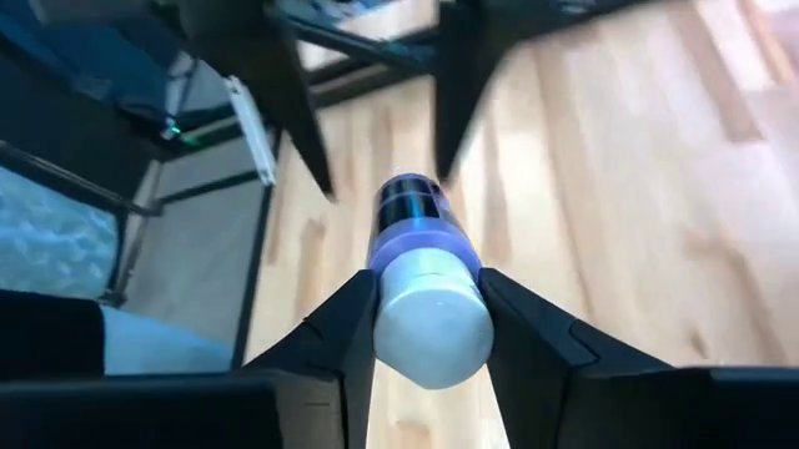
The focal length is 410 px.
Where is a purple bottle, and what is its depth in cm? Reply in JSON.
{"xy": [433, 328], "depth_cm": 8.8}
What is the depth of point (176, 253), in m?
1.946
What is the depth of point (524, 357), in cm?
7.4
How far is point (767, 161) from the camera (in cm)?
33.4
